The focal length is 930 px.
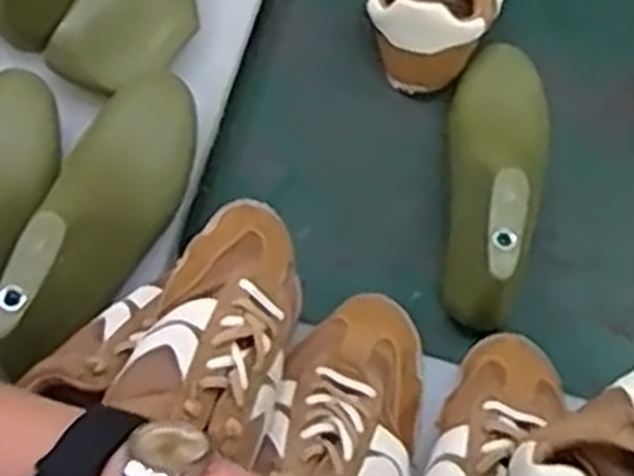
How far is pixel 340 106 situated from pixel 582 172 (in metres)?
0.216

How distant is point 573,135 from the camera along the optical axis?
2.728ft

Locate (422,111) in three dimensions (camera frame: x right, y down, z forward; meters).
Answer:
(0.091, -0.111, 0.813)

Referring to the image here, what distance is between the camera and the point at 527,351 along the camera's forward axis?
0.643 m

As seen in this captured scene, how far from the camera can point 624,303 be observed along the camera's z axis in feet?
2.481

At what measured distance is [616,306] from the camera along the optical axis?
754 millimetres

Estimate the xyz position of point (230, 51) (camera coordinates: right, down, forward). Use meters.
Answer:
(-0.073, -0.156, 0.772)

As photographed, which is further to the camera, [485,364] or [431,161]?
[431,161]

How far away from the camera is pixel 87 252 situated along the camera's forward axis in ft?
1.997

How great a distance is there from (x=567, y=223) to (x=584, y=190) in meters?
0.037

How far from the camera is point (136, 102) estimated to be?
26.76 inches

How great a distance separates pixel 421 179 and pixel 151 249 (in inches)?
9.49

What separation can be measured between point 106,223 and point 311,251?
0.598ft

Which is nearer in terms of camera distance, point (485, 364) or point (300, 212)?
point (485, 364)

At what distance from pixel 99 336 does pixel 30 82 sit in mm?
226

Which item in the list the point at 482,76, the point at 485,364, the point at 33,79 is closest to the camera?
the point at 485,364

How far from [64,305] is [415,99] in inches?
14.67

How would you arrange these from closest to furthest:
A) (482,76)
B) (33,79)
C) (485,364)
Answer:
(485,364) < (33,79) < (482,76)

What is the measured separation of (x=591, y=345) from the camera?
0.734 metres

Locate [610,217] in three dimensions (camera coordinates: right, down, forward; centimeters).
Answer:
(24.6, -1.8, 79.8)

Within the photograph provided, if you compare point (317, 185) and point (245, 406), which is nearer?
point (245, 406)

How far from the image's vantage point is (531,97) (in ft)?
2.520

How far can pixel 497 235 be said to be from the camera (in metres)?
0.671
